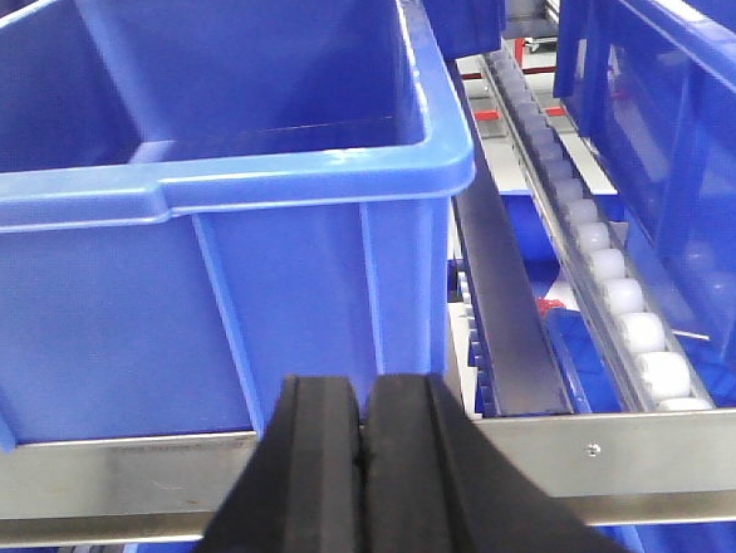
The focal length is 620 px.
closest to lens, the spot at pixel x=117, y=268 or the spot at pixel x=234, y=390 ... the spot at pixel x=117, y=268
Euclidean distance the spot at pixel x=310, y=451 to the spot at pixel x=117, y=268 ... 20 cm
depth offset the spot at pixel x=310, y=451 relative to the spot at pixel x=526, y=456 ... -25 cm
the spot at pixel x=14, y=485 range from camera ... 34 cm
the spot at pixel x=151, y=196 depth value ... 23 cm
